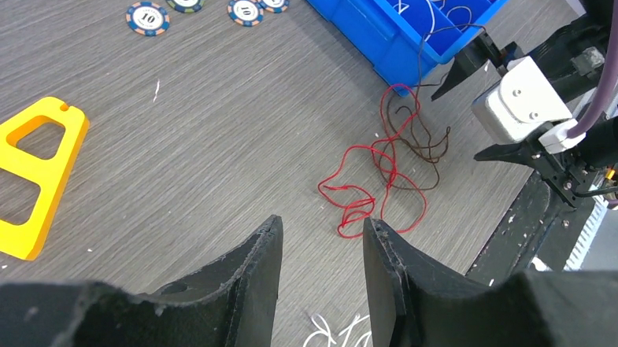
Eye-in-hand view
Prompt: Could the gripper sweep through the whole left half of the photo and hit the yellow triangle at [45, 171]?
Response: Yes

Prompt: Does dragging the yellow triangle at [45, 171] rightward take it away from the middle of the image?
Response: No

